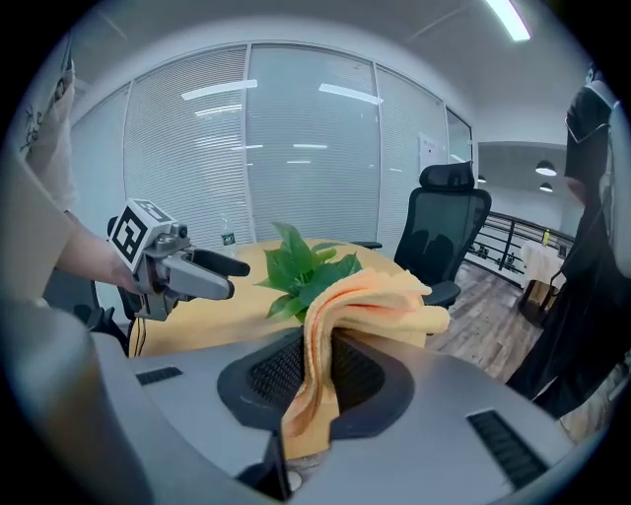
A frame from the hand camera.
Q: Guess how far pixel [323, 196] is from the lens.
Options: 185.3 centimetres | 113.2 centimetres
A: 113.2 centimetres
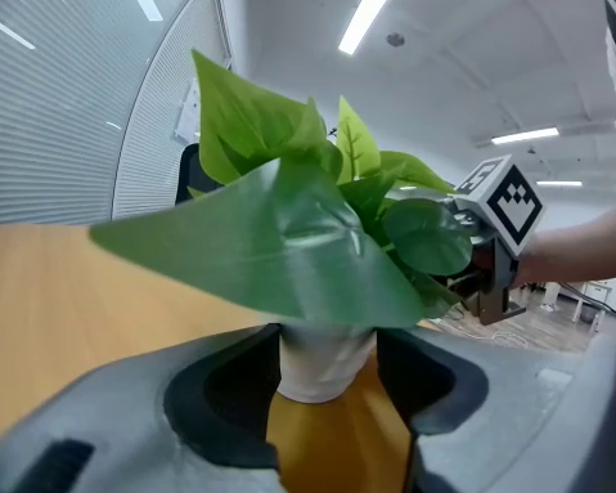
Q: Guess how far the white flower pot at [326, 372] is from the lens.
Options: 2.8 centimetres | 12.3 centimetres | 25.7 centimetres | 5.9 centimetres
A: 12.3 centimetres
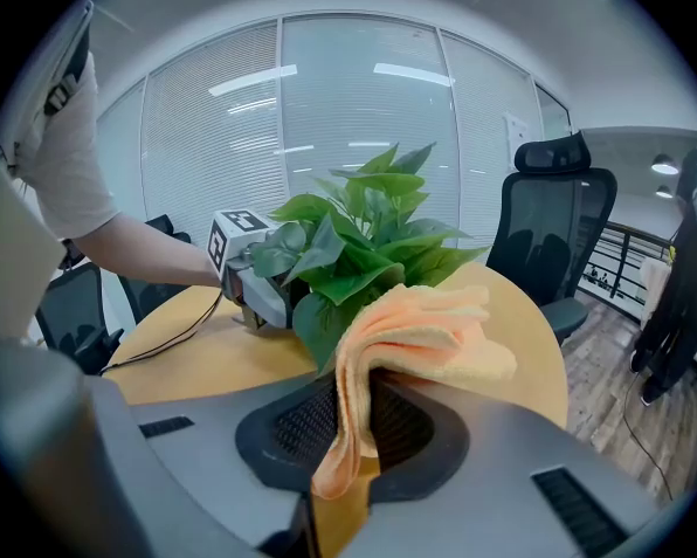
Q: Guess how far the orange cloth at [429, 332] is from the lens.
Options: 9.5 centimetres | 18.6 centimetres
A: 9.5 centimetres
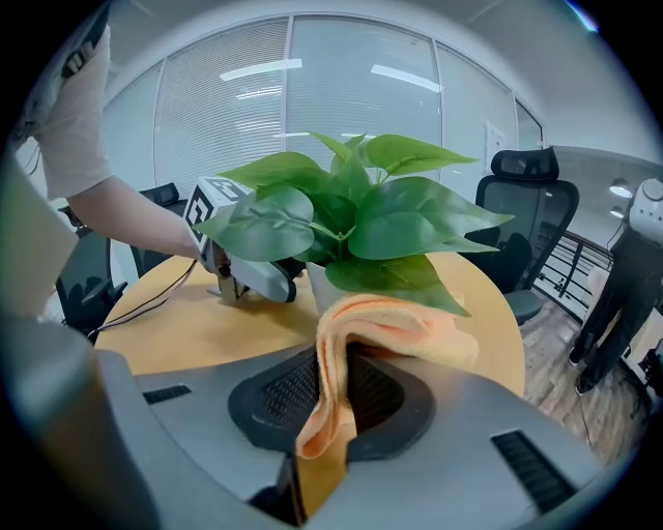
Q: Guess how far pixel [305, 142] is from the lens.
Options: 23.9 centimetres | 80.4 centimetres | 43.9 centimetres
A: 80.4 centimetres
